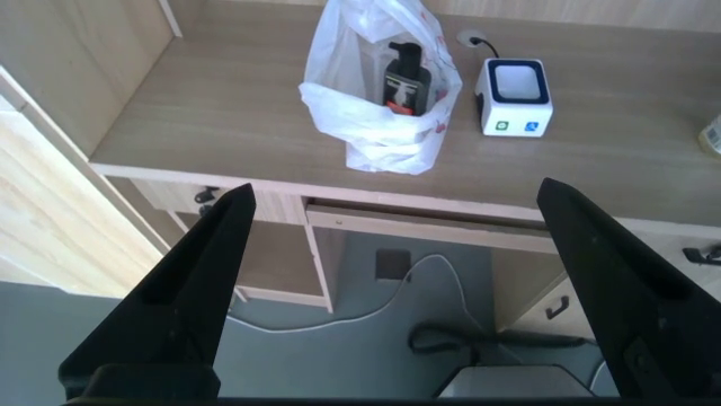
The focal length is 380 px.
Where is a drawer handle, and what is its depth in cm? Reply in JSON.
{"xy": [552, 314], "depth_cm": 85.0}
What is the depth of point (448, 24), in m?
0.765
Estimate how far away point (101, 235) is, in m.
0.759
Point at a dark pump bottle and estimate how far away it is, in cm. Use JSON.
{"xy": [407, 80], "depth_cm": 51.9}
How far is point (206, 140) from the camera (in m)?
0.588
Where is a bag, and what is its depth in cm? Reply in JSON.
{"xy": [394, 141], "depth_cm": 47.2}
